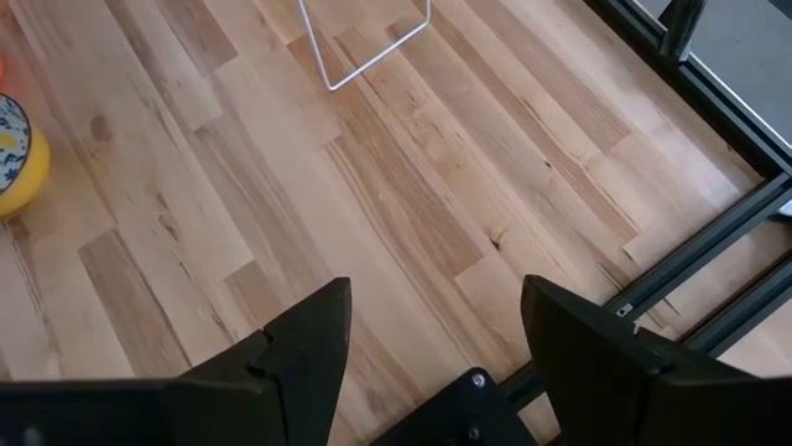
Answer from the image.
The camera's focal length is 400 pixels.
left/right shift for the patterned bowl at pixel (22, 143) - 322 millimeters left
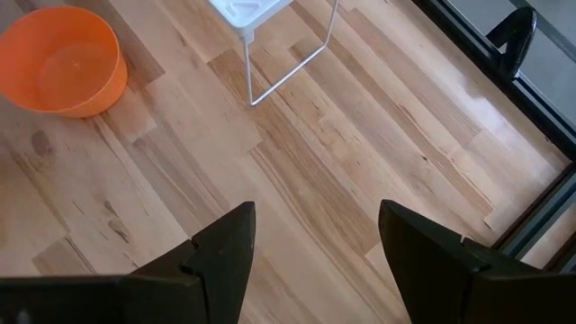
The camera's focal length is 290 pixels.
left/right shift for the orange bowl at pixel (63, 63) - 276 millimeters left
